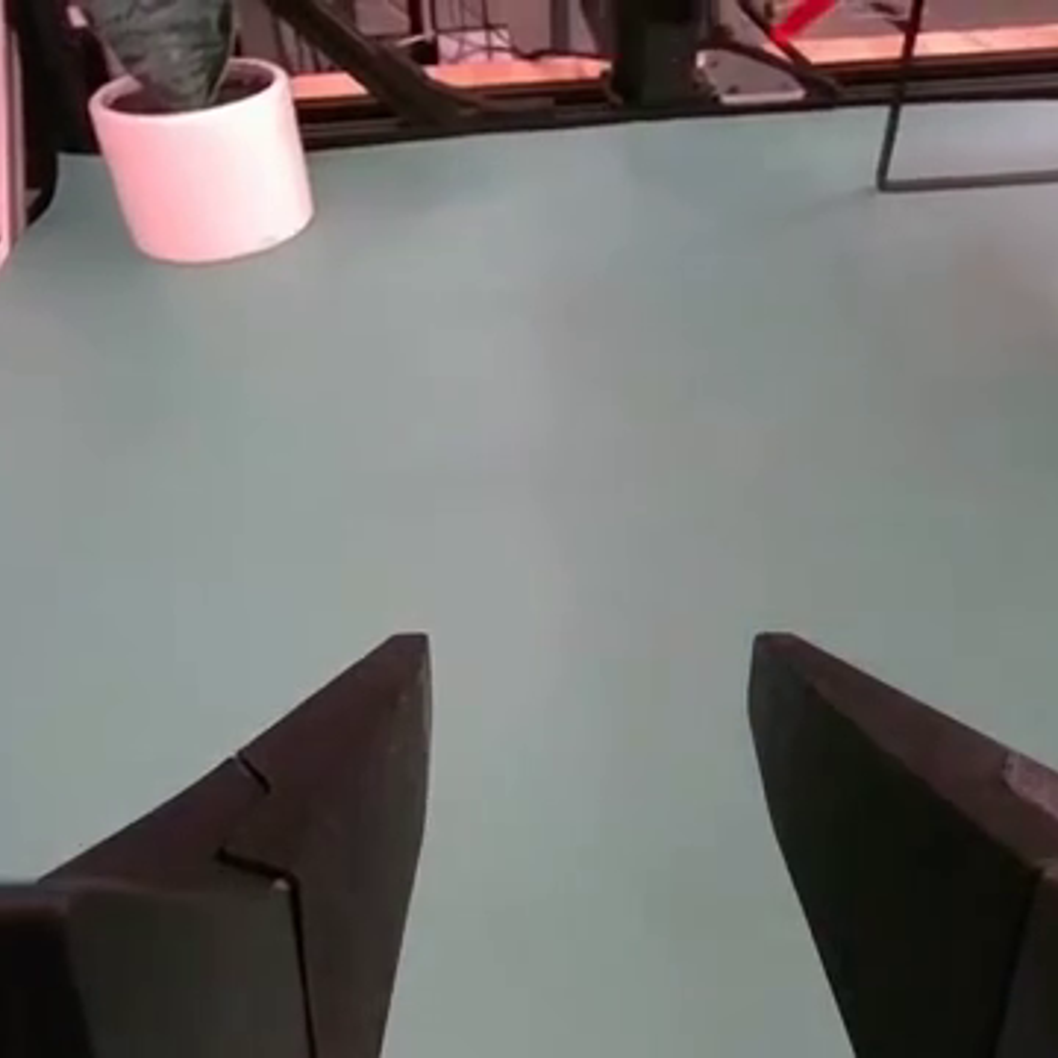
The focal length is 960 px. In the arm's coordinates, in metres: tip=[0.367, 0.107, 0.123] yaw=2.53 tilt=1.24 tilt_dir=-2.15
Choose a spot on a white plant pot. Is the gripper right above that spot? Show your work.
White plant pot: pixel (201, 163)
Spot straight below the gripper: below the image
Gap right in the image ≈ -0.171 m
Gap up in the image ≈ 0.390 m
Image right, in the arm's axes = (cos(yaw), sin(yaw)) = (cos(2.53), sin(2.53)) = (-0.819, 0.574)
Image up, in the arm's axes = (-sin(yaw), cos(yaw)) = (-0.574, -0.819)
Move = gap right * image right + gap up * image up = -0.171 * (-0.819, 0.574) + 0.390 * (-0.574, -0.819) = (-0.084, -0.418) m
Goal = tip + move = (0.367, 0.107) + (-0.084, -0.418) = (0.283, -0.311) m
Distance to move = sqrt((-0.084)^2 + (-0.418)^2) = 0.426 m
Lined up (within 0.02 m)? 0.426 >= 0.02, so no
